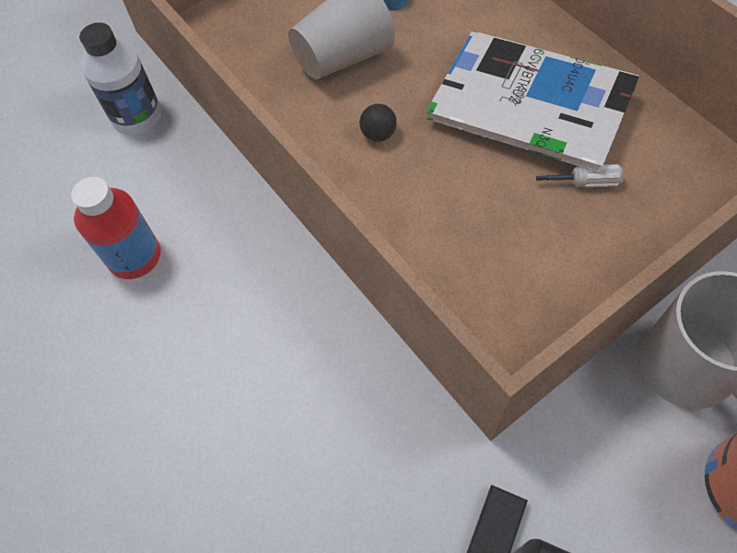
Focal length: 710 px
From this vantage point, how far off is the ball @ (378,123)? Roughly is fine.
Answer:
Around 70cm.
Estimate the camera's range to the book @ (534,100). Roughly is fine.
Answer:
Around 71cm.
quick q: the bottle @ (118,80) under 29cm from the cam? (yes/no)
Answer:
No.
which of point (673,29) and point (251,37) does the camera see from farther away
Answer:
Point (251,37).
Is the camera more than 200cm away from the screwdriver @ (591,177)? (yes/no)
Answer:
No.
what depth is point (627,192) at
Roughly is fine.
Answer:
Around 69cm.
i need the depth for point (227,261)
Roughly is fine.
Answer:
Around 67cm.
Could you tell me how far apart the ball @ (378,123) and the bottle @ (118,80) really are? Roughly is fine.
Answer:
Around 25cm.
